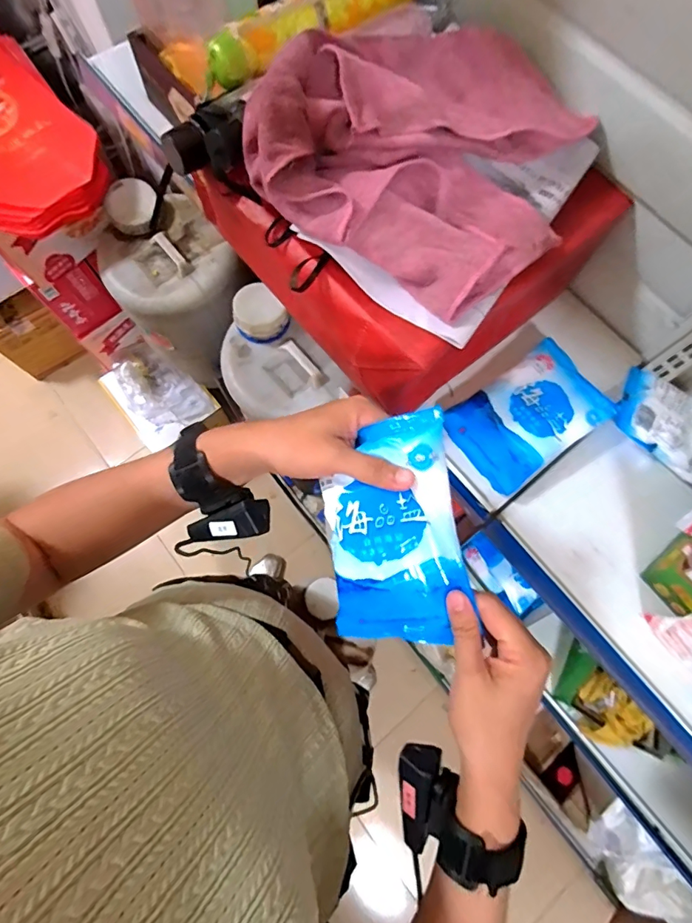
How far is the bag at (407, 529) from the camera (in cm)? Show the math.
Opposite edges: (395, 415), (435, 645)
Actual span ≈ 17.6 cm
Apparent span = sqrt((435 - 395)^2 + (645 - 415)^2) = 233 px
Focal length ≈ 460 px
Distance = focal length * actual span / apparent span = 460 * 17.6 / 233 = 34.7 cm
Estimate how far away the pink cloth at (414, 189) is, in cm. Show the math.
Opposite edges: (271, 64), (557, 243)
Actual span ≈ 30.5 cm
Apparent span = sqrt((557 - 271)^2 + (243 - 64)^2) = 337 px
Distance = focal length * actual span / apparent span = 460 * 30.5 / 337 = 41.6 cm
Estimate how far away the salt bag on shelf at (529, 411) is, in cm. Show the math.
Opposite edges: (459, 471), (583, 375)
Actual span ≈ 18.2 cm
Apparent span = sqrt((583 - 459)^2 + (471 - 375)^2) = 157 px
Distance = focal length * actual span / apparent span = 460 * 18.2 / 157 = 53.3 cm
